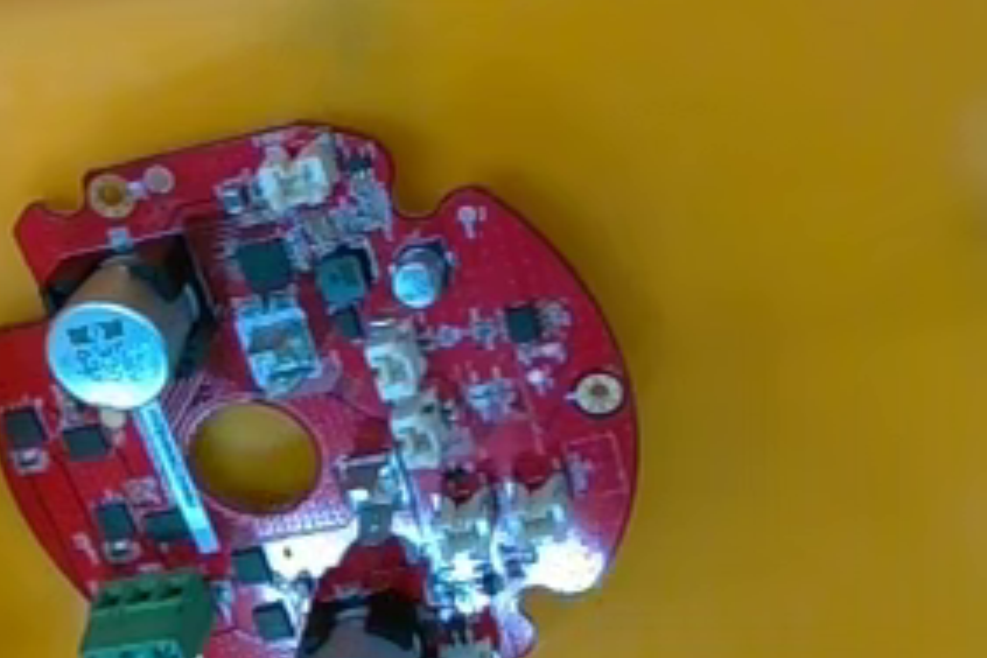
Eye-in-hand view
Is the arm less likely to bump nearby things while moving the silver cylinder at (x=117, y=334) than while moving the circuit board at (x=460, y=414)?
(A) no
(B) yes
B
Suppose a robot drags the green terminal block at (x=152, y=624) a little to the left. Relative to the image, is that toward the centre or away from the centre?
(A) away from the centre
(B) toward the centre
A
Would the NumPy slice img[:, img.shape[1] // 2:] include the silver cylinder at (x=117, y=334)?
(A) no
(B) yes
A
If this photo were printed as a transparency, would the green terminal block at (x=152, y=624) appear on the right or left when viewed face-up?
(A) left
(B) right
A
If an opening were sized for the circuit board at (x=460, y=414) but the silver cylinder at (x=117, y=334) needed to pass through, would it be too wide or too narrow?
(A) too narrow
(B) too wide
B
